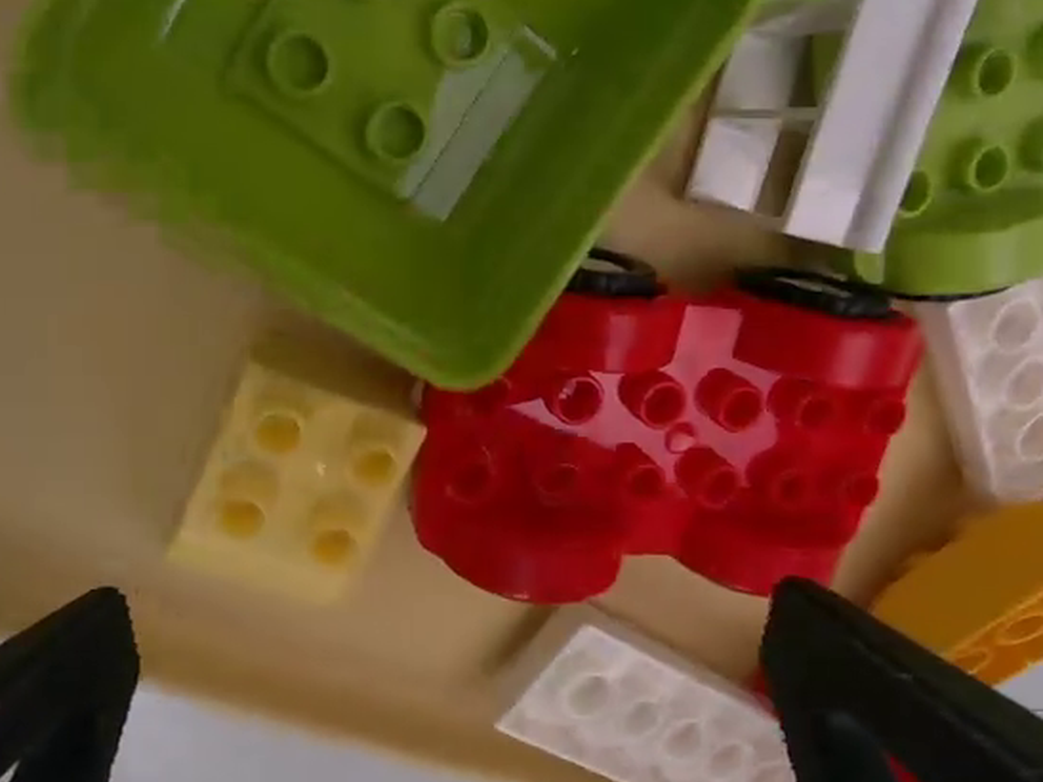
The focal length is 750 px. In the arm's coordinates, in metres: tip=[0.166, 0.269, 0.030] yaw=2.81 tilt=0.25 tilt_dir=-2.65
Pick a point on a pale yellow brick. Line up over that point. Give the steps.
Pale yellow brick: pixel (302, 479)
Going straight down, the gripper lands at: (408, 470)
Error right in the picture ≈ -0.019 m
Error up in the picture ≈ 0.000 m
Picture right, in the arm's axes = (cos(yaw), sin(yaw)) = (cos(2.81), sin(2.81)) = (-0.946, 0.326)
Picture up, in the arm's axes = (-sin(yaw), cos(yaw)) = (-0.326, -0.946)
Move = error right × picture right + error up × picture up = -0.019 × (-0.946, 0.326) + 0.000 × (-0.326, -0.946) = (0.018, -0.006) m
Target = tip + move = (0.166, 0.269) + (0.018, -0.006) = (0.184, 0.263) m
Length of the move = √(0.018² + (-0.006)²) = 0.019 m
Lined up before the move (within 0.02 m)? 0.019 < 0.02, so yes
